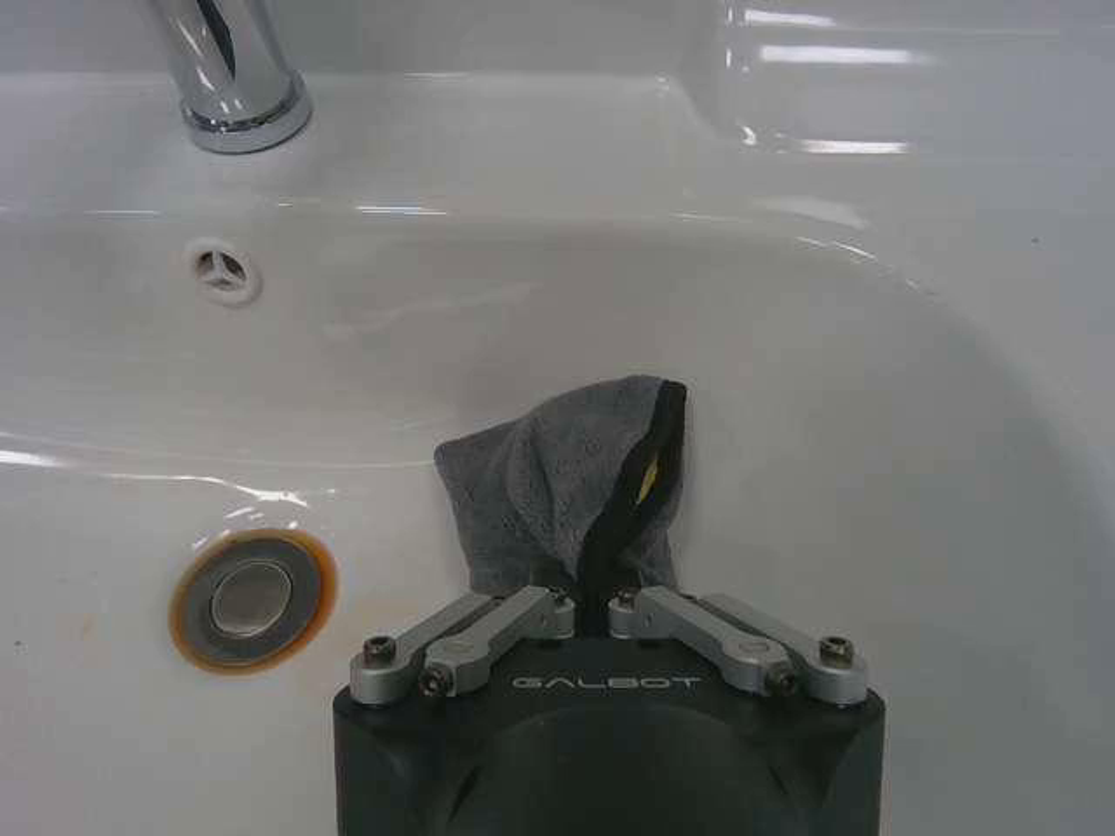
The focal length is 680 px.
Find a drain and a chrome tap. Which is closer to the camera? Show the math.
Drain: at (253, 600), depth ≈ 30.6 cm
Chrome tap: at (246, 103), depth ≈ 25.1 cm
Depths: 25.1 < 30.6
Closer: chrome tap
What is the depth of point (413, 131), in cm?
26.0
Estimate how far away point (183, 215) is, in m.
0.242
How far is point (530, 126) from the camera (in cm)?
26.0
